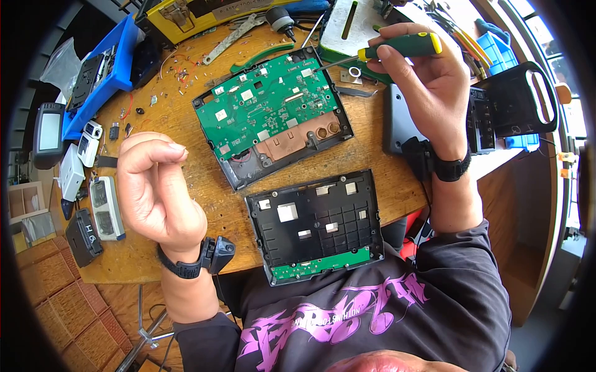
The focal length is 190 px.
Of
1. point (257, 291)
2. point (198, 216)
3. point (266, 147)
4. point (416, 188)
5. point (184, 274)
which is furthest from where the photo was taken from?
point (257, 291)

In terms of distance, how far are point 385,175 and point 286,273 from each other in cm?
22.4

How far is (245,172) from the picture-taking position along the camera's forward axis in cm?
27.0

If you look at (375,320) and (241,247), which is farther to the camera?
(241,247)

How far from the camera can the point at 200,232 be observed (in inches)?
6.12

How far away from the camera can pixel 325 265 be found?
28.5 cm

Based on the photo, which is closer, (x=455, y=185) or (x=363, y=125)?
(x=455, y=185)

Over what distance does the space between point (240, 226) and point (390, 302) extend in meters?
0.264

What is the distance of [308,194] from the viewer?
0.271m

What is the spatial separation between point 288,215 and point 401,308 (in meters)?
0.223

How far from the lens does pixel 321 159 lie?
10.90 inches

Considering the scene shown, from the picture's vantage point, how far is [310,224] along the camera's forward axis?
10.89 inches

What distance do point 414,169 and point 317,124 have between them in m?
0.152

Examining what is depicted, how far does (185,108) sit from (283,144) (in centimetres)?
18.7

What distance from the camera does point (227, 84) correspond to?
0.216m

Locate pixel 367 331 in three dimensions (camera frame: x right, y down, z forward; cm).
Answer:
(9.3, 19.5, 19.4)

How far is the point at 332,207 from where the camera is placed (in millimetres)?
274

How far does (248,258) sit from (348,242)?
6.45 inches

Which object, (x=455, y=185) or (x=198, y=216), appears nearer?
(x=198, y=216)

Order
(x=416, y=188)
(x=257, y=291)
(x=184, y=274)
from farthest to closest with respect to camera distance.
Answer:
(x=257, y=291) > (x=416, y=188) > (x=184, y=274)

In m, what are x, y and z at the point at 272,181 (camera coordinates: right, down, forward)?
(-0.039, -0.011, 0.278)

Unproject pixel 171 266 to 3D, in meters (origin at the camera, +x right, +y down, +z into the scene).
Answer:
(-0.158, 0.096, 0.181)

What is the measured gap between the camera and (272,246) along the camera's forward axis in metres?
0.281
